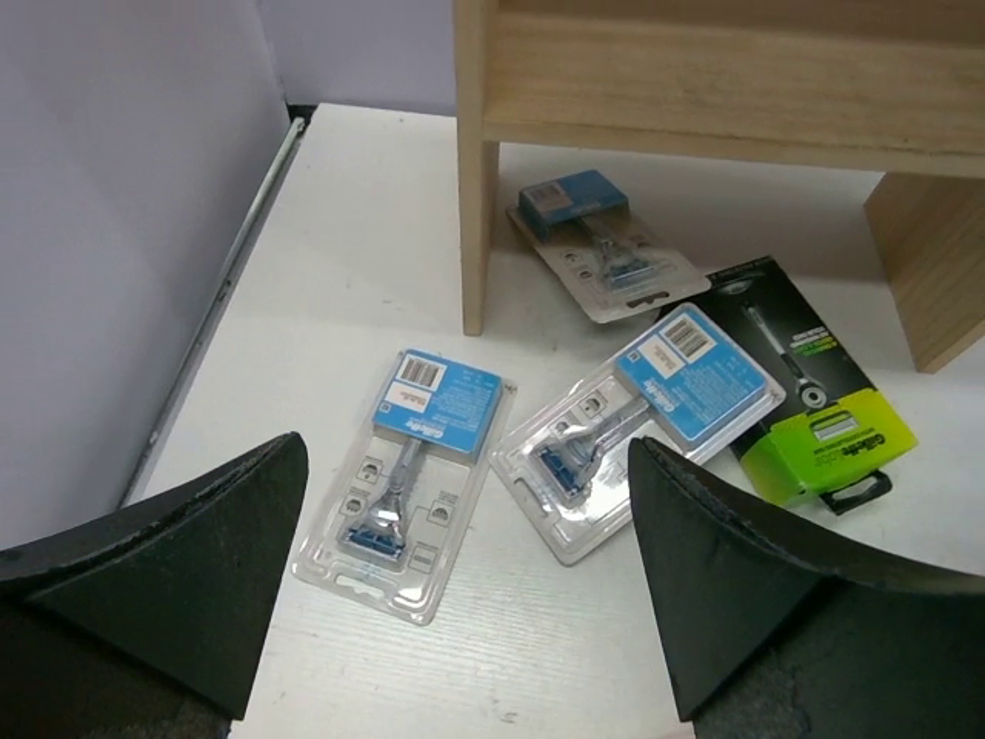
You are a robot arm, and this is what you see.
### Which way, and how far, should the hand shift sideways to be centered on the black-and-lime Gillette box at <836, 430>?
right by 24.4 cm

### The black-and-lime Gillette box at <836, 430>: how far in front of the fingers, along the direction the hand points?
15.8 cm

